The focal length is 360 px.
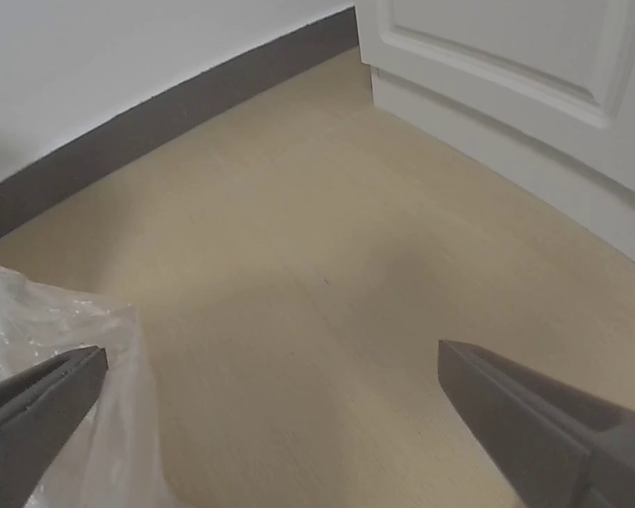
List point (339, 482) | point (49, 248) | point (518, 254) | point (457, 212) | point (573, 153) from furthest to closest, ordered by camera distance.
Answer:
point (49, 248), point (457, 212), point (518, 254), point (573, 153), point (339, 482)

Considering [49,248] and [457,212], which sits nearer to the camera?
[457,212]

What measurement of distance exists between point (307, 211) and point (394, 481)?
30.7 centimetres

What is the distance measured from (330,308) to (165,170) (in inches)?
14.53

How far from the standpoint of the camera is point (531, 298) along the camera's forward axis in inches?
13.66

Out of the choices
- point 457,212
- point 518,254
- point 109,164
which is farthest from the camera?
point 109,164

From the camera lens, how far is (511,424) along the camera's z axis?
74mm

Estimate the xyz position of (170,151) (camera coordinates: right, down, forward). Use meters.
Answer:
(-0.260, -0.175, 0.582)

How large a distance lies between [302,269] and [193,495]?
0.814 feet

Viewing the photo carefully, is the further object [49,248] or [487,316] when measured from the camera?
[49,248]

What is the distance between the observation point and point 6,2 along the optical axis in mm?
297

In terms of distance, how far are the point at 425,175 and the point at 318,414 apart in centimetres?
31.7

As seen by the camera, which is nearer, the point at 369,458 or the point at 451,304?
the point at 369,458

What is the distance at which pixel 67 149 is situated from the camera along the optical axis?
0.49 metres

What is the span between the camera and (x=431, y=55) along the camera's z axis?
0.39 metres

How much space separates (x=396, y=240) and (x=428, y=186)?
0.314 ft

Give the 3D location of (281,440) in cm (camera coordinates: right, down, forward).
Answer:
(-2.8, 16.4, 30.6)

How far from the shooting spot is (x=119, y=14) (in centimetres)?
40.8

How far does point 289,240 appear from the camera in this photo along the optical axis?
0.43 metres

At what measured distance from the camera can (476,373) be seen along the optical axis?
3.46 inches

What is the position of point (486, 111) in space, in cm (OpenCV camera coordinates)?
(19.9, -15.3, 37.6)

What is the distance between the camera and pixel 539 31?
0.862 feet

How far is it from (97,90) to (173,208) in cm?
23.8
